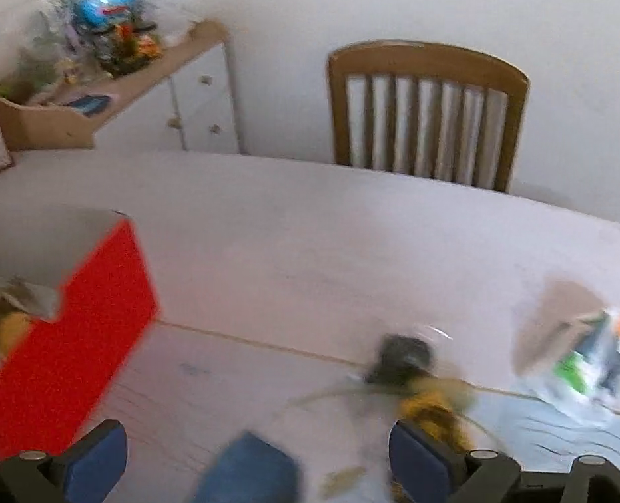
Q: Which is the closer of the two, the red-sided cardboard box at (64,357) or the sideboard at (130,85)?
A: the red-sided cardboard box
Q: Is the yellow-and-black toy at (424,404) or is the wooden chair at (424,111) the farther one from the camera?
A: the wooden chair
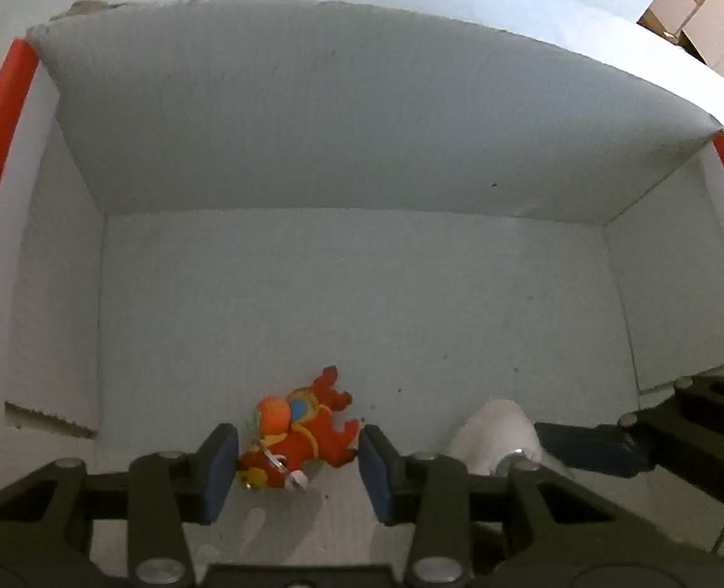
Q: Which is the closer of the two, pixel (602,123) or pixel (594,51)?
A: pixel (602,123)
